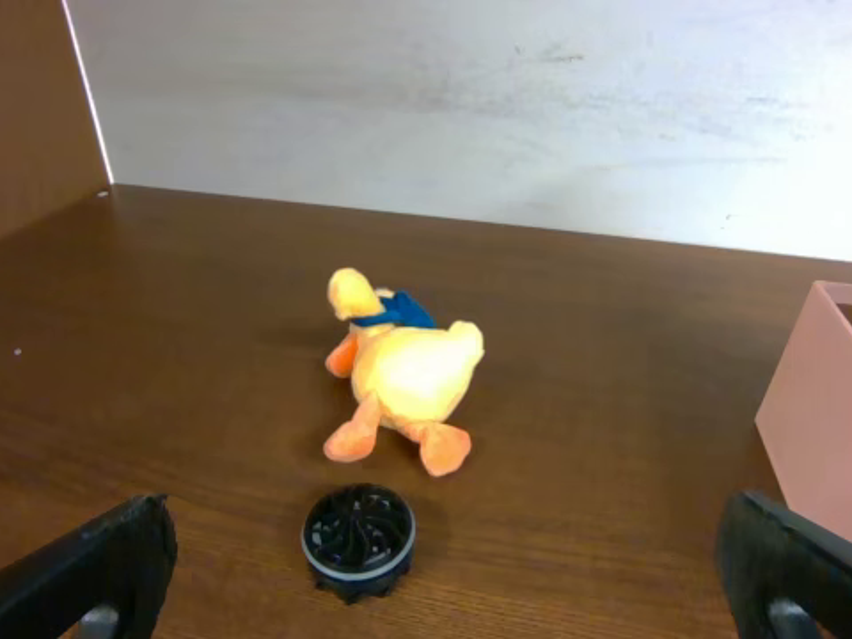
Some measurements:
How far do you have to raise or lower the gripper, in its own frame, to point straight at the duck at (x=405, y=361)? down: 9.0 centimeters
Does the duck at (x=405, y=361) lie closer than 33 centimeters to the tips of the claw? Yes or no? yes
